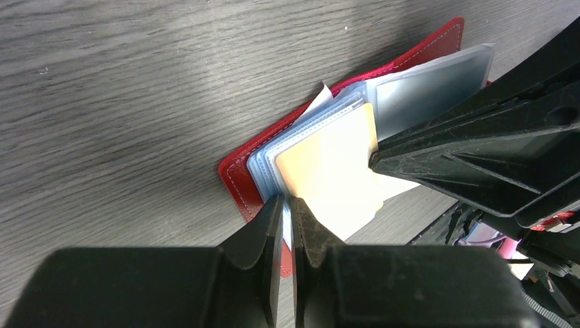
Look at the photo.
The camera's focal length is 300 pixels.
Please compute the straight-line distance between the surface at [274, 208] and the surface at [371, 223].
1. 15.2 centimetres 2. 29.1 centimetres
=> 1. 15.2 centimetres
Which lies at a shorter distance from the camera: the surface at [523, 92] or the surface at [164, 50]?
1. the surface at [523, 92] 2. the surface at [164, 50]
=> 2. the surface at [164, 50]
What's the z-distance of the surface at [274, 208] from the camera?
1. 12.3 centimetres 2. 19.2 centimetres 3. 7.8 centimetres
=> 1. 12.3 centimetres
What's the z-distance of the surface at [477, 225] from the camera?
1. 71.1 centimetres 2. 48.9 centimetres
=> 2. 48.9 centimetres
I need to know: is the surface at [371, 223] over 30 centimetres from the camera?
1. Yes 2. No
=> 2. No
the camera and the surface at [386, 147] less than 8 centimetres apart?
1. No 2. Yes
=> 1. No
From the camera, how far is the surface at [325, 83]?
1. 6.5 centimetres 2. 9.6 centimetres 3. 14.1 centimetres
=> 3. 14.1 centimetres
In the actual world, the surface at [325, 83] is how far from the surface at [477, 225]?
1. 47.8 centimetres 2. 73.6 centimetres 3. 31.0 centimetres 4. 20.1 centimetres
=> 1. 47.8 centimetres
